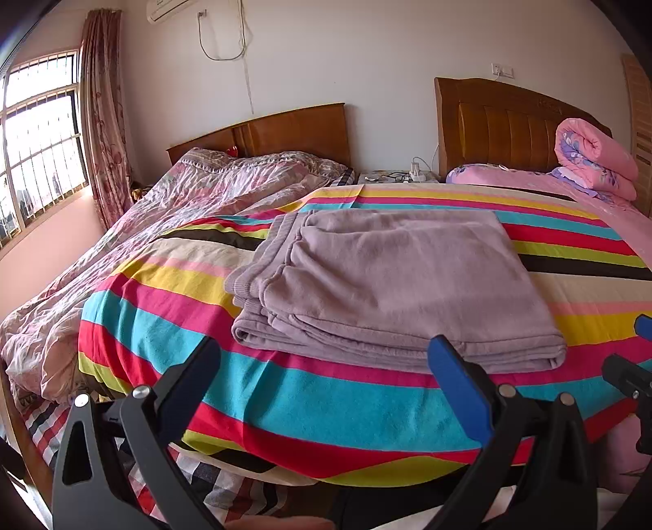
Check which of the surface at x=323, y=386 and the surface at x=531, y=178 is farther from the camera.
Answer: the surface at x=531, y=178
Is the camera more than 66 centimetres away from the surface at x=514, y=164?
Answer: yes
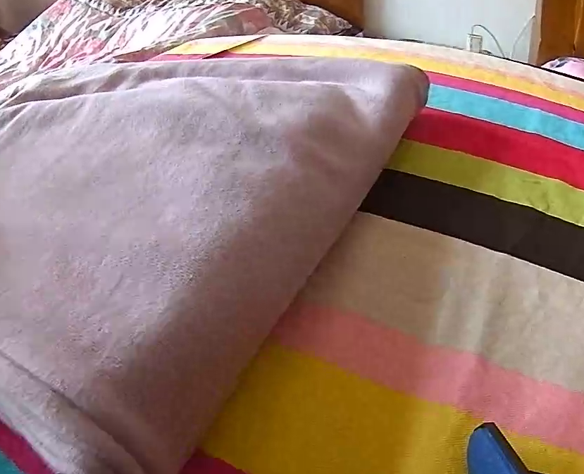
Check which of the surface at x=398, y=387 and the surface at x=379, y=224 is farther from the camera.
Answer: the surface at x=379, y=224
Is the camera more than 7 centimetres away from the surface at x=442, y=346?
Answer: yes
